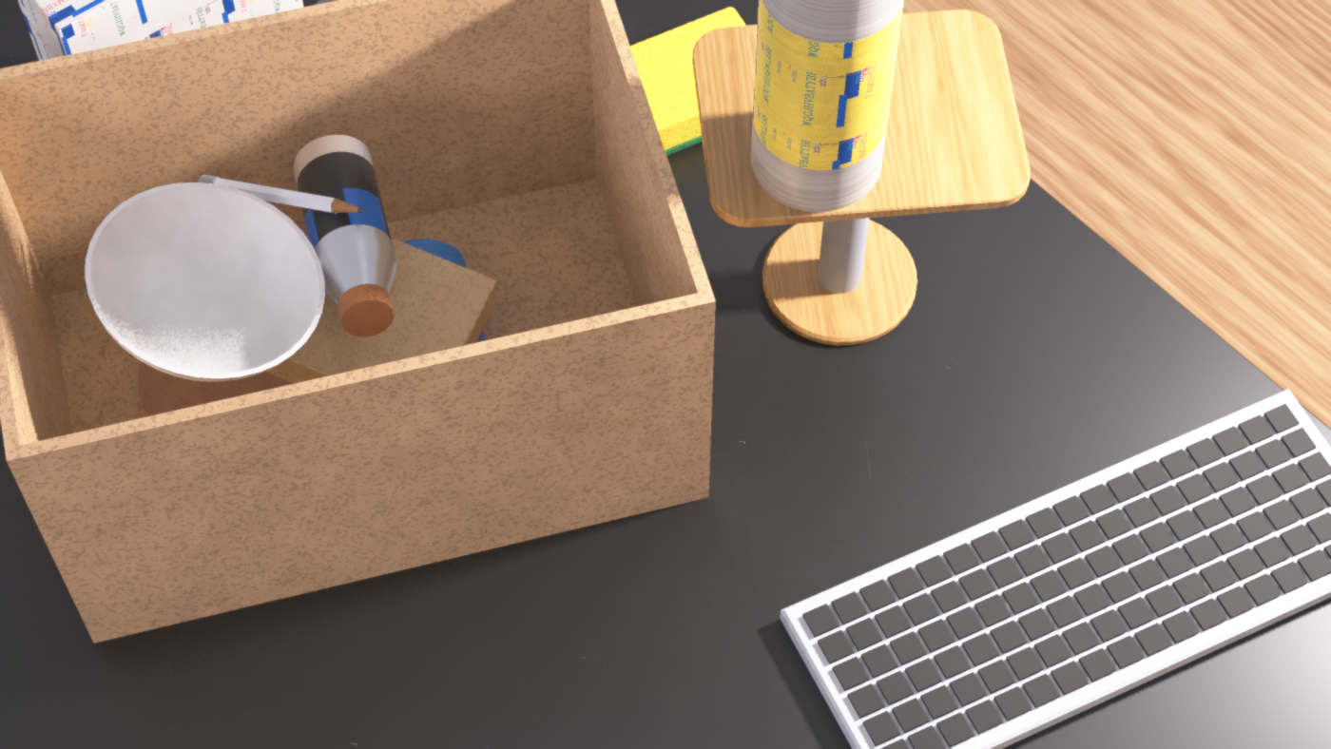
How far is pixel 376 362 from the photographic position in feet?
4.554

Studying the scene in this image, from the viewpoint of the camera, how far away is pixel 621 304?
1530 mm

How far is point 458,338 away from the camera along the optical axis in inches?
55.12

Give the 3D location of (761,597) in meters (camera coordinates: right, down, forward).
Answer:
(0.058, 0.134, 1.423)

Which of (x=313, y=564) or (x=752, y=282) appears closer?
(x=313, y=564)

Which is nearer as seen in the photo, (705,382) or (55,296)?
(705,382)

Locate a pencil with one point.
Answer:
[286, 196]

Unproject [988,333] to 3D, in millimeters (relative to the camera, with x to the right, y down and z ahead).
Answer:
(208, -27, 1522)

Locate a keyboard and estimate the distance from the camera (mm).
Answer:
(1079, 589), 1410 mm

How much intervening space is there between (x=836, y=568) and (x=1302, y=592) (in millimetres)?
278

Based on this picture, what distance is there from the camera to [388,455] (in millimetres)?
1316

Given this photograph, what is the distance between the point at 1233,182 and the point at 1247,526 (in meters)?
1.018

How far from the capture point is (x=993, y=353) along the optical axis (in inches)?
59.61

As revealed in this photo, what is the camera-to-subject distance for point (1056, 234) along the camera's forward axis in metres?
1.563

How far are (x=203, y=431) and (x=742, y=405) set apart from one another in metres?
0.384

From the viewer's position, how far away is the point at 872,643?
1.389m

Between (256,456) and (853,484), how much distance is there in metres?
0.385

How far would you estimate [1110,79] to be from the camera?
2450 millimetres
